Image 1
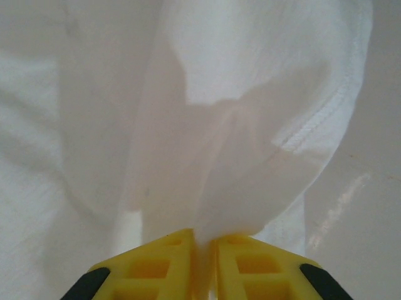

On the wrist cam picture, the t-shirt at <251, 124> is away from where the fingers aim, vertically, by 0.03 metres up.
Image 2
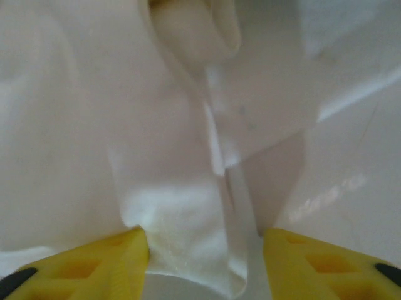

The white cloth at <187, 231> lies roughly 0.01 metres from the fingertips.
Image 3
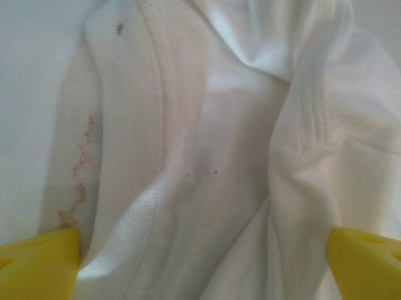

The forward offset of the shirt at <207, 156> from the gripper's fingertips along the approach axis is 0.02 metres.
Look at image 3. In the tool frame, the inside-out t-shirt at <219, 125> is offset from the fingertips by 0.01 metres to the right, 0.04 metres up and 0.03 metres forward.
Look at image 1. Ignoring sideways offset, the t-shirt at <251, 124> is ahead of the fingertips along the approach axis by 0.06 metres.
